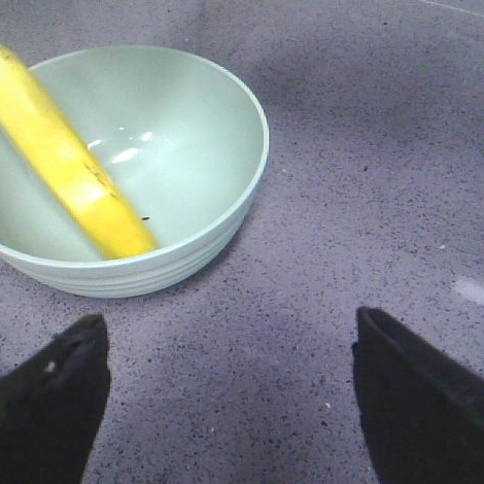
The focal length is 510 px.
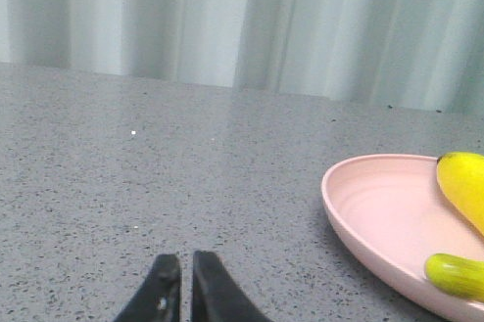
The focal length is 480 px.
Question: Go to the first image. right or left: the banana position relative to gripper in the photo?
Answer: left

